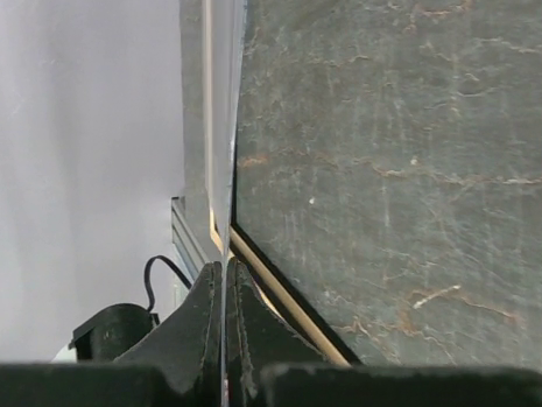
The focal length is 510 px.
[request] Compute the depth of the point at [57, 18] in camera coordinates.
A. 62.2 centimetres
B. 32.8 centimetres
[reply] A
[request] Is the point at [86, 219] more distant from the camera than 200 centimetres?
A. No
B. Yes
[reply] A
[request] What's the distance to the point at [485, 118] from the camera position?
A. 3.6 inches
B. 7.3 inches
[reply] B
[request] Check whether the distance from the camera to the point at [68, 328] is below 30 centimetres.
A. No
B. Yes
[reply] A
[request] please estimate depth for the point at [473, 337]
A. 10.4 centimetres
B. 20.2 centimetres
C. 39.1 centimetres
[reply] B
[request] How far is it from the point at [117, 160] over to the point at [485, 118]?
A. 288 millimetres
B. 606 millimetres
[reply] B
